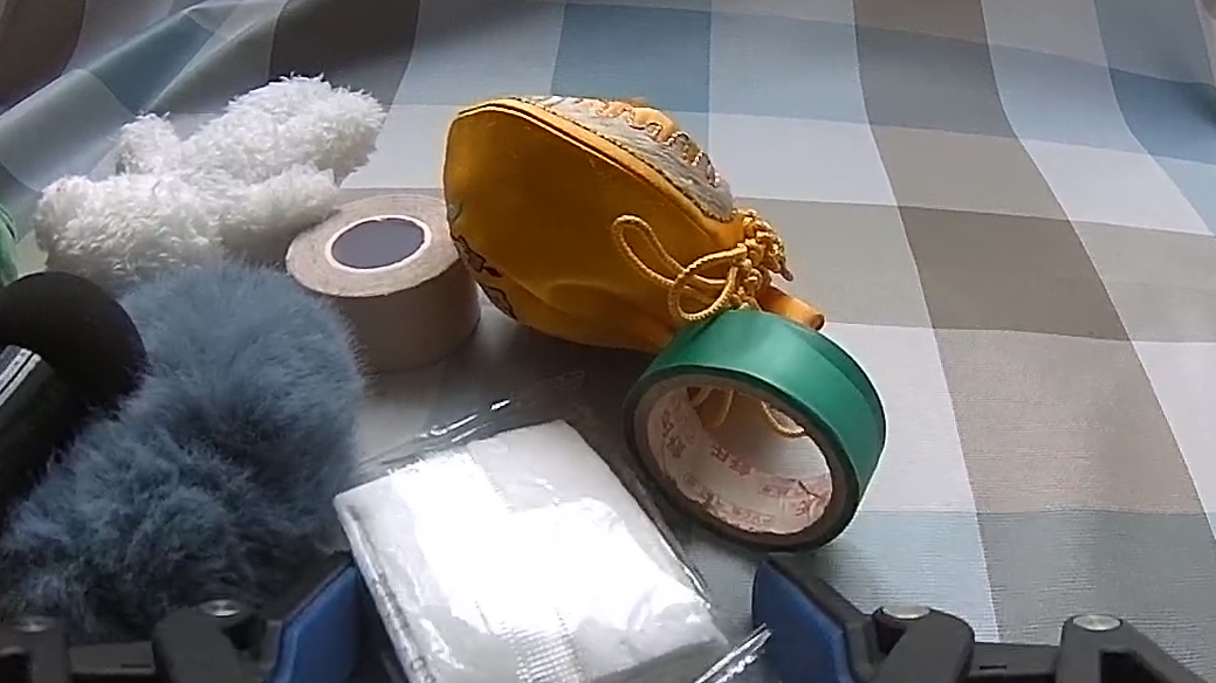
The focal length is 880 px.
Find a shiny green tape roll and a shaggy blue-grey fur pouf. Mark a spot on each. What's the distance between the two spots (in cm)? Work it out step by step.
Shiny green tape roll: at (755, 484), depth ≈ 17.5 cm
Shaggy blue-grey fur pouf: at (190, 495), depth ≈ 13.2 cm
Offset across the image ≈ 10.0 cm
Depth offset = 17.5 − 13.2 = 4.3 cm
Straight-line distance = √(offset across the image² + depth offset²) = √(10.0² + 4.3²) = 10.9 cm
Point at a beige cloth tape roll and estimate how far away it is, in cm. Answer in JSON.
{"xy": [384, 257], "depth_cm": 21.3}
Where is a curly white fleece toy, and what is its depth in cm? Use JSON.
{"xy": [228, 188], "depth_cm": 21.7}
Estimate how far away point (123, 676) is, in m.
0.09
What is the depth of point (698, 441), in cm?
17.5
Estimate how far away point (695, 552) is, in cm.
16.9
